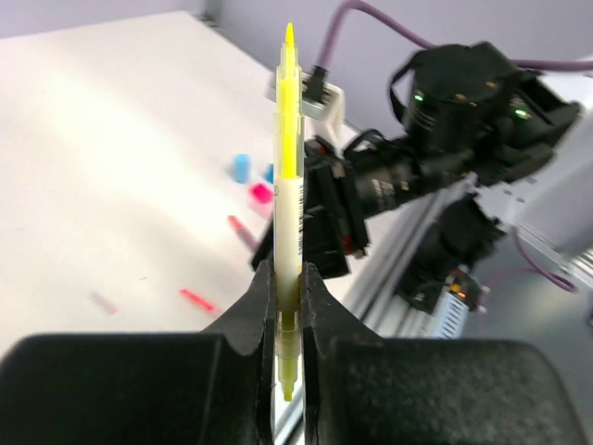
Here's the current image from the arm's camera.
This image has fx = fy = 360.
<question>Of the spot at pixel 52,248 and the spot at pixel 170,162, which one is farther from the camera?</question>
<answer>The spot at pixel 170,162</answer>
<question>How much distance lies between the spot at pixel 170,162 and the spot at pixel 52,248, point to point?</question>
<answer>20.9 centimeters</answer>
<question>How far off is the spot at pixel 251,78 from whoever took this picture?</question>
<answer>78.1 centimeters</answer>
<question>Do you think the spot at pixel 101,222 or the spot at pixel 262,88 is closer to the camera?</question>
<answer>The spot at pixel 101,222</answer>
<question>50 centimeters — is the spot at pixel 437,210 closer than that to the camera?</question>
<answer>No</answer>
